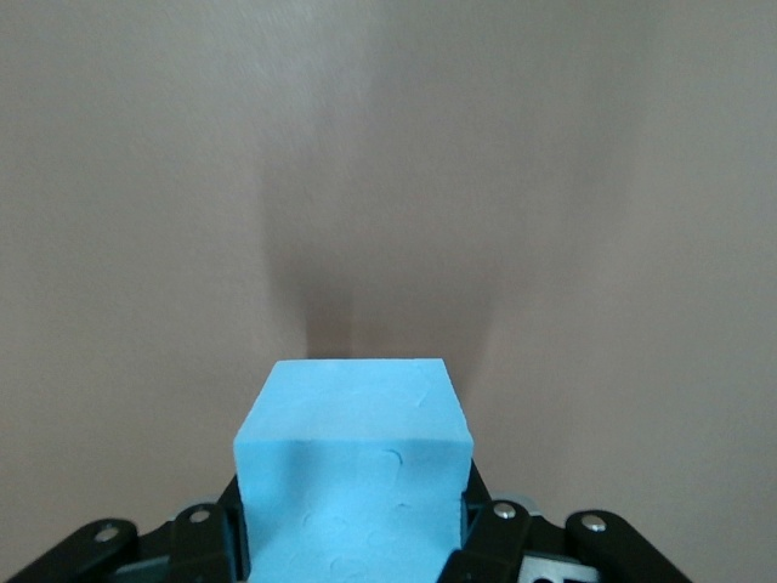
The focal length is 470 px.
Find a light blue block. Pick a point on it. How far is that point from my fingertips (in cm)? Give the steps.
Where the fingertips would meet: pixel (360, 464), depth ~ 16.4 cm
Light blue block: pixel (355, 448), depth ~ 11.6 cm
Ahead = object depth - fingertip depth = 11.6 - 16.4 = -4.8 cm
Right of the fingertips ~ 0.2 cm
Down from the fingertips ~ -2.1 cm
Total distance = sqrt(ahead**2 + right**2 + down**2) = sqrt((-4.8)**2 + 0.2**2 + (-2.1)**2) = 5.2 cm
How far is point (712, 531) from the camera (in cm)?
23.3
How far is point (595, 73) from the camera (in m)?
0.18
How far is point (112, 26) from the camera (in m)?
0.17
